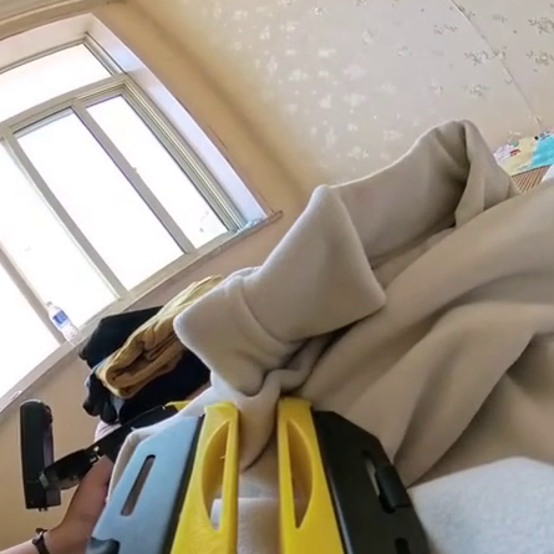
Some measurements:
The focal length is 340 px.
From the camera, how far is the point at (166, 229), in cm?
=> Looking through the camera, the point at (166, 229) is about 229.5 cm away.
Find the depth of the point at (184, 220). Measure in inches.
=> From where the picture was taken, the point at (184, 220) is about 96.3 in away.
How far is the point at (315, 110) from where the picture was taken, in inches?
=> In this image, the depth of the point at (315, 110) is roughly 85.9 in.
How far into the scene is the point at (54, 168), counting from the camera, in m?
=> The distance between the lens and the point at (54, 168) is 2.047 m.
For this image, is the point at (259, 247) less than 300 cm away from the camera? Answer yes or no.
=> Yes
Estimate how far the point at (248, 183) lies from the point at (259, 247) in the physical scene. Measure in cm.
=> The point at (259, 247) and the point at (248, 183) are 47.5 cm apart.
